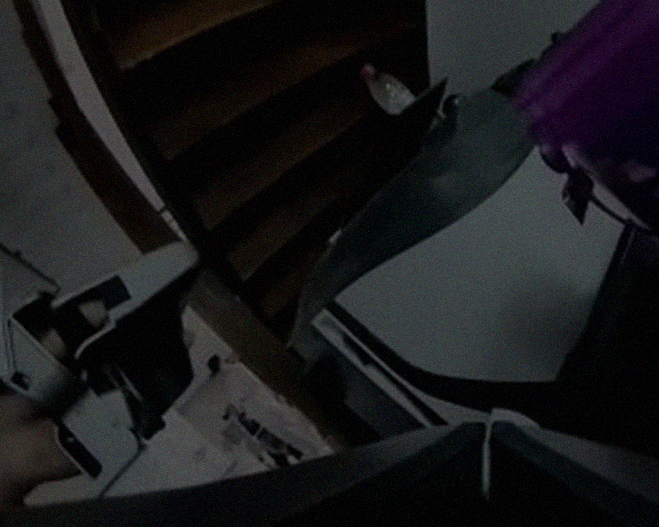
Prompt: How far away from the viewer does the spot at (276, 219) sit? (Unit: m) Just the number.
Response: 1.59

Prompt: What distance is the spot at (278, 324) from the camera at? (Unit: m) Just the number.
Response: 1.78

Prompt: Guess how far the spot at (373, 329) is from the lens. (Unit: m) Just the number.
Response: 0.56

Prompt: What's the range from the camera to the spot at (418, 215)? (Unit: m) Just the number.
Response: 0.45

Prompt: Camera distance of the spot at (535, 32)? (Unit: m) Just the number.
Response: 1.18

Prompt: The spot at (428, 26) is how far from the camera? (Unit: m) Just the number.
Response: 1.49

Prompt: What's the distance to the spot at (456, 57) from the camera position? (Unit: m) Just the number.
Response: 1.50

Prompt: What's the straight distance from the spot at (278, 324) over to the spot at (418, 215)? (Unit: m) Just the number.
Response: 1.41

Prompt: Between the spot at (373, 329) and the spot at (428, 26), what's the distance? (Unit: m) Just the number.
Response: 1.50

